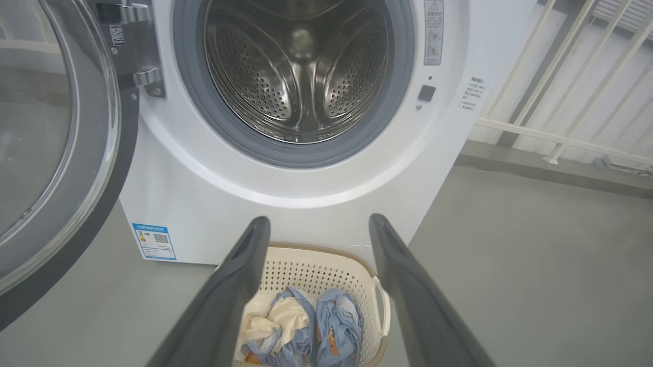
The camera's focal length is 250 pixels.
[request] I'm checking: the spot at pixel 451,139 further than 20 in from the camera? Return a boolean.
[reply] false
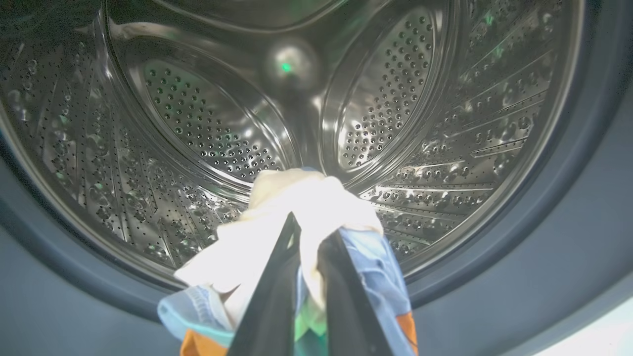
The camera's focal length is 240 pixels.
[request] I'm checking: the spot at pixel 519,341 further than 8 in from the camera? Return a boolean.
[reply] false
